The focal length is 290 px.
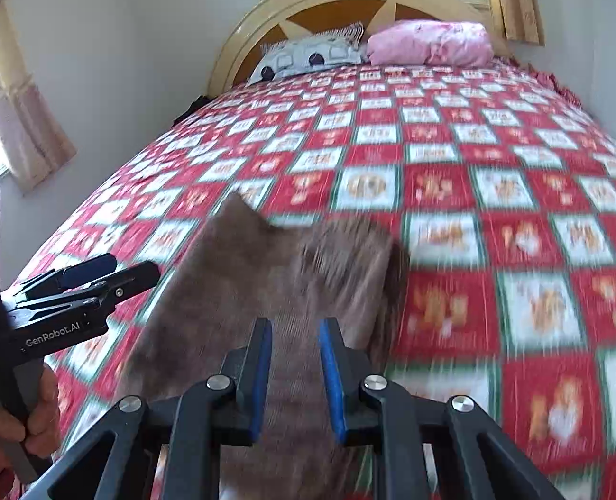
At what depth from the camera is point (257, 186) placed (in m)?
0.438

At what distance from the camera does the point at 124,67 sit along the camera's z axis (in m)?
1.418

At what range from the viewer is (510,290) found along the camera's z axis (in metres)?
0.207

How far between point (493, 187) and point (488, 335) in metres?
0.217

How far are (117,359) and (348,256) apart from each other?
10.24 inches

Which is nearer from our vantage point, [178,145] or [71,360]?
[71,360]

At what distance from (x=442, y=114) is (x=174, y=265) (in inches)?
22.06

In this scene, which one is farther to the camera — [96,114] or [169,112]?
[169,112]

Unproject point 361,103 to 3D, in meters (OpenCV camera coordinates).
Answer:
(0.133, -0.356, 0.639)

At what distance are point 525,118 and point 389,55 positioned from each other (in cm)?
74.3

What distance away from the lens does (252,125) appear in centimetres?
71.6

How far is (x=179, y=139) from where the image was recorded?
867mm

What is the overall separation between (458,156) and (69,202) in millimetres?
1769

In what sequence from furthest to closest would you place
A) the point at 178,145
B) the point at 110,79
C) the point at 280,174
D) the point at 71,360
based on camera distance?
the point at 110,79, the point at 178,145, the point at 280,174, the point at 71,360

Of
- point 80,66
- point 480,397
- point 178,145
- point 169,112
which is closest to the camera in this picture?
point 480,397

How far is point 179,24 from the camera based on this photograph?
53.76 inches

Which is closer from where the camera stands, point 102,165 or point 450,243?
point 450,243

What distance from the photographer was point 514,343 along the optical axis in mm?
170

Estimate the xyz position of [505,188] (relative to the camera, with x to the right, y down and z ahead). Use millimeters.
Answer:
(255, -78, 306)

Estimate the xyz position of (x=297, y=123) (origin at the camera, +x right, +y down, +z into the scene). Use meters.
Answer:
(-0.023, -0.292, 0.631)

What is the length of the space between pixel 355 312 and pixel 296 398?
7.5 centimetres

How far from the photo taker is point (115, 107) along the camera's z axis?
4.670 ft

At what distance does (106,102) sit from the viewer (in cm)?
134.8
